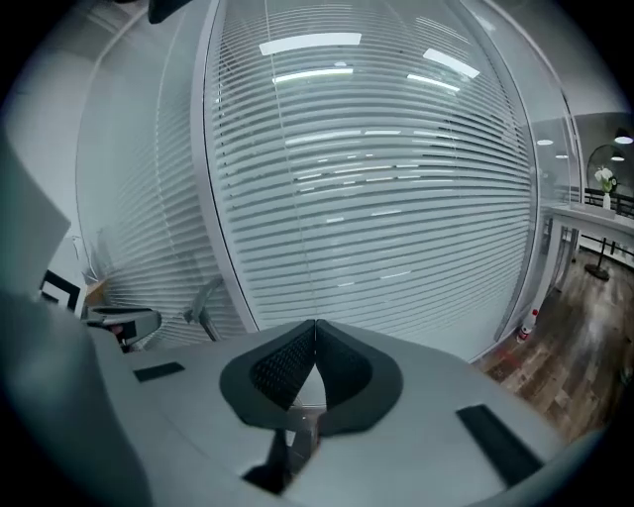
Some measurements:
estimated depth of pixel x=392, y=331 (cm) = 37
estimated depth of pixel x=362, y=218 (cm) = 27
estimated depth of pixel x=279, y=157 (cm) = 23
estimated depth of pixel x=274, y=322 (cm) = 35
